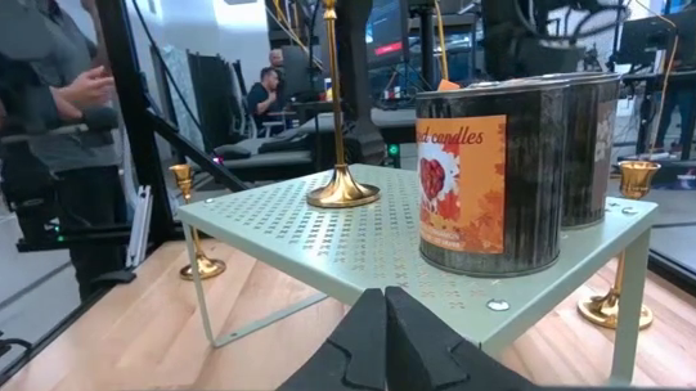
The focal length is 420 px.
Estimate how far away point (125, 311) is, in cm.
52.5
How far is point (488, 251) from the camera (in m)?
0.20
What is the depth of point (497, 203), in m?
0.19
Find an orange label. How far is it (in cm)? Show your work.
Position in the image: (463, 148)
Opposite edges: (461, 118), (461, 250)
Size in the image = 250 - 118 = 132 px
Real size ≈ 6.3 cm
Distance = focal length · real size / size in the image = 420 · 6.3 / 132 = 20.0 cm
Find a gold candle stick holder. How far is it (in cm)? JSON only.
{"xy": [600, 308], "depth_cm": 43.9}
